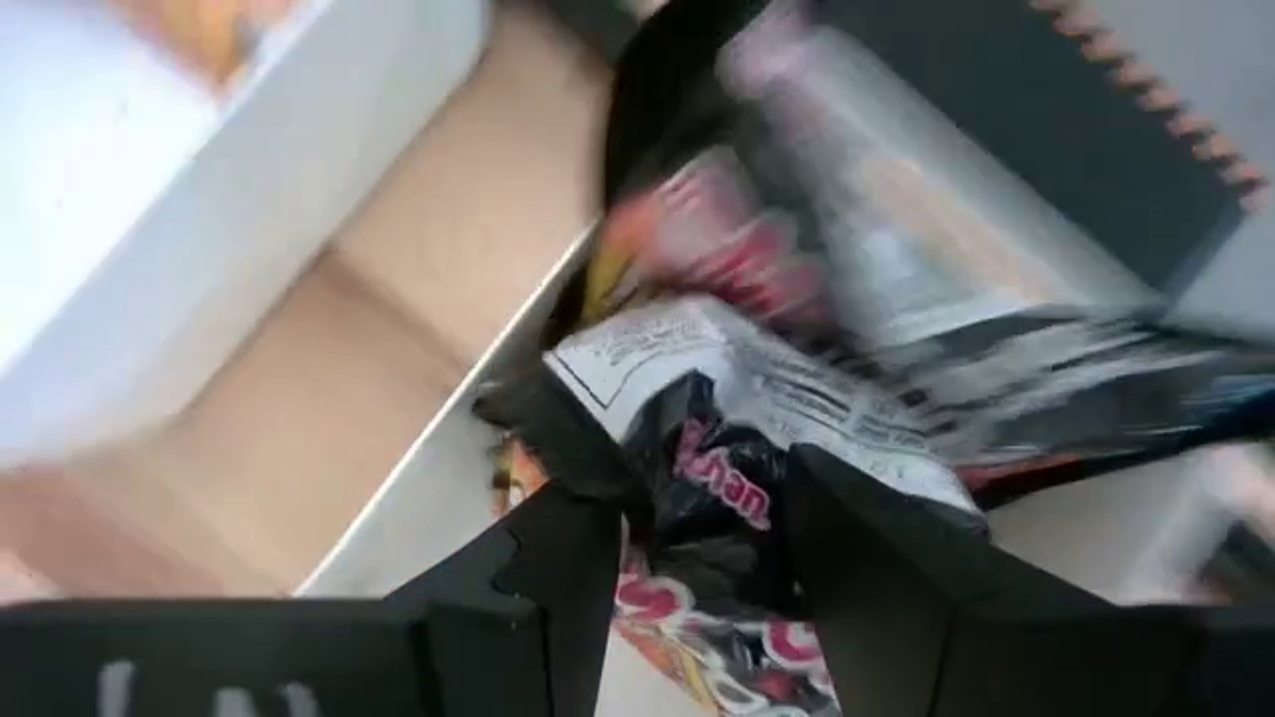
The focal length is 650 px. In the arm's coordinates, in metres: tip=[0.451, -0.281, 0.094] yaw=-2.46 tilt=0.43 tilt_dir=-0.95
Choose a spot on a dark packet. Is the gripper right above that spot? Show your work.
Dark packet: at (710, 488)
Going straight down, the gripper lands at: (706, 473)
Error right in the picture: about -0.003 m
Error up in the picture: about 0.000 m
Picture right, in the arm's axes = (cos(yaw), sin(yaw)) = (cos(-2.46), sin(-2.46)) = (-0.777, -0.630)
Picture up, in the arm's axes = (-sin(yaw), cos(yaw)) = (0.630, -0.777)
Move = error right * picture right + error up * picture up = -0.003 * (-0.777, -0.630) + 0.000 * (0.630, -0.777) = (0.002, 0.002) m
Target = tip + move = (0.451, -0.281) + (0.002, 0.002) = (0.453, -0.279) m
Distance to move = sqrt(0.002^2 + 0.002^2) = 0.003 m
Lined up (within 0.02 m)? 0.003 < 0.02, so yes
